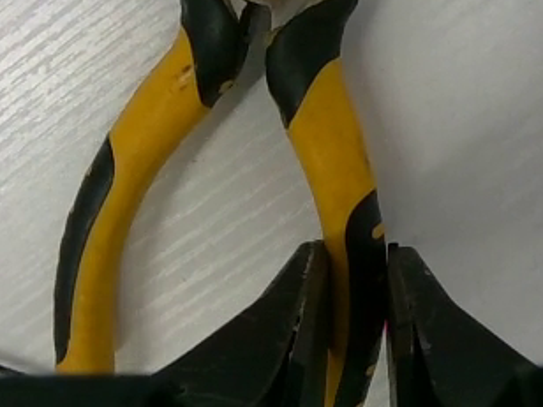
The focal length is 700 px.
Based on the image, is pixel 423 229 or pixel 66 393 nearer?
pixel 66 393

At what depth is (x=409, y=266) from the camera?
125 mm

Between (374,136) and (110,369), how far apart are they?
0.076 meters

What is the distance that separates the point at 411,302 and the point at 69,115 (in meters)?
0.086

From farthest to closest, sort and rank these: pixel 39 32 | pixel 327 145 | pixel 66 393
pixel 39 32 → pixel 327 145 → pixel 66 393

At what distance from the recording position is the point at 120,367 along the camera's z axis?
0.167m

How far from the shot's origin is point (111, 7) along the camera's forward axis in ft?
0.478

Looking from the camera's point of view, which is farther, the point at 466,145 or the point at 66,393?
the point at 466,145

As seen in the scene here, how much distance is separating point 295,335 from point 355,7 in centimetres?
7.4

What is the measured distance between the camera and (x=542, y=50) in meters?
0.138

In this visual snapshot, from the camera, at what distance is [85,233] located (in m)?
0.141

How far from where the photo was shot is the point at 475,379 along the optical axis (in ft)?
0.248

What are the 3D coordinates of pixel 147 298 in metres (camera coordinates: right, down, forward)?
(-0.027, 0.021, 0.162)

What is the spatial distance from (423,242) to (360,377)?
0.034 meters

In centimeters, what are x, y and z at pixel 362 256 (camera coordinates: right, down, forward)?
(1.7, 1.0, 13.0)

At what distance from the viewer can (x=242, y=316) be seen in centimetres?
10.5

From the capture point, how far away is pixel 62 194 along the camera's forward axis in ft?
0.518

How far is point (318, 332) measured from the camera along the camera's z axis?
0.118 meters

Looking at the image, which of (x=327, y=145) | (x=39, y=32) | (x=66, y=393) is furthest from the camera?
(x=39, y=32)

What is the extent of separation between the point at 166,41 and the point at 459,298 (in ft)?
0.279

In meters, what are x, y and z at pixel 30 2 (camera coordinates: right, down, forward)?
(-0.049, -0.041, 0.147)

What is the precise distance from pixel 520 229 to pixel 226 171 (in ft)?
0.216

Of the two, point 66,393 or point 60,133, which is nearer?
point 66,393
